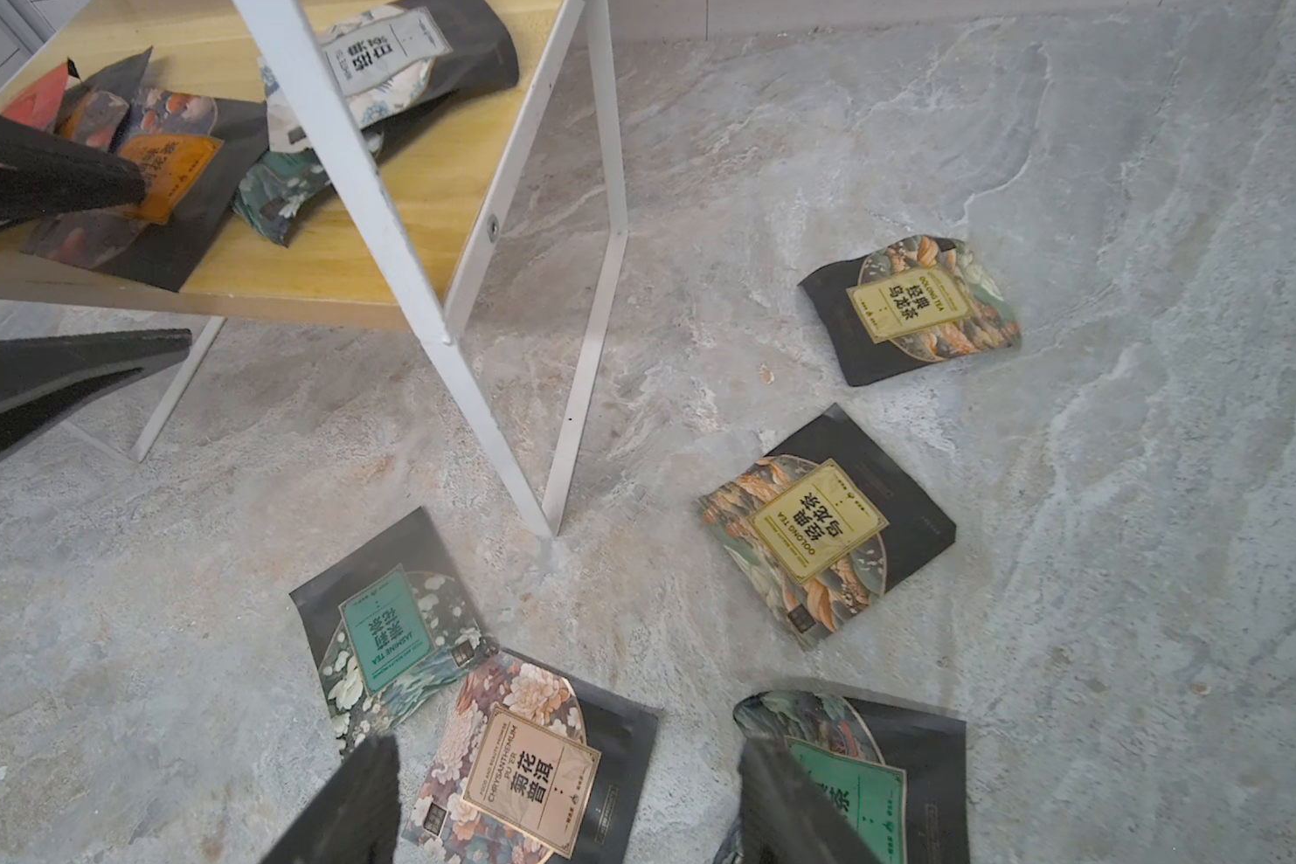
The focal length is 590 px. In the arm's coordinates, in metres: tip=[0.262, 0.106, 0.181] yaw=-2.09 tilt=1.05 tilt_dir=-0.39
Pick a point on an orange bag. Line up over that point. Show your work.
Orange bag: at (183, 176)
Where the gripper would land: (659, 810)
Gap right in the picture ≈ -0.147 m
Gap up in the picture ≈ 0.179 m
Picture right, in the arm's axes = (cos(yaw), sin(yaw)) = (cos(-2.09), sin(-2.09)) = (-0.496, -0.868)
Picture up, in the arm's axes = (-sin(yaw), cos(yaw)) = (0.868, -0.496)
Move = gap right × picture right + gap up × picture up = -0.147 × (-0.496, -0.868) + 0.179 × (0.868, -0.496) = (0.228, 0.039) m
New position = tip + move = (0.262, 0.106) + (0.228, 0.039) = (0.490, 0.145) m
Distance to move = √(0.228² + 0.039²) = 0.231 m
Lined up before moving (within 0.02 m)? 0.231 ≥ 0.02, so no
